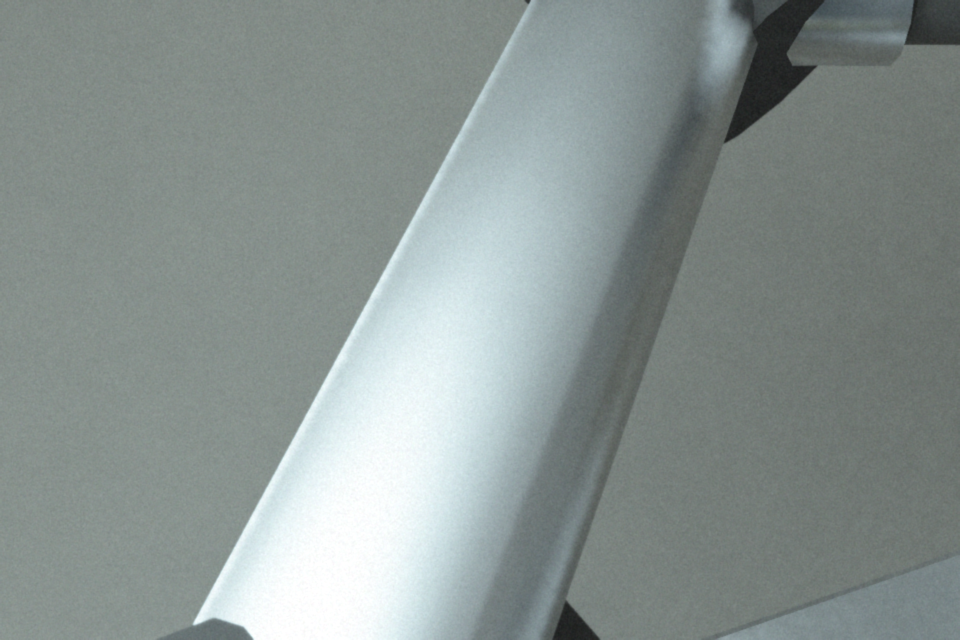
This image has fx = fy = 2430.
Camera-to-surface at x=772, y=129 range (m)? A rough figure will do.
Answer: 1.6 metres
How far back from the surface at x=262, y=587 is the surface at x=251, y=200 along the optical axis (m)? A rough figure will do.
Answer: 1.1 metres
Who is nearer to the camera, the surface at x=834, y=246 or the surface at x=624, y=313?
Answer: the surface at x=624, y=313
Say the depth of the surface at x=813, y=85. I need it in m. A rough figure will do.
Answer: 1.6 metres
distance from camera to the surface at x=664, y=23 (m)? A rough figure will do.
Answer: 0.7 metres
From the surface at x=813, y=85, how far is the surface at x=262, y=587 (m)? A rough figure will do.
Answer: 1.2 metres
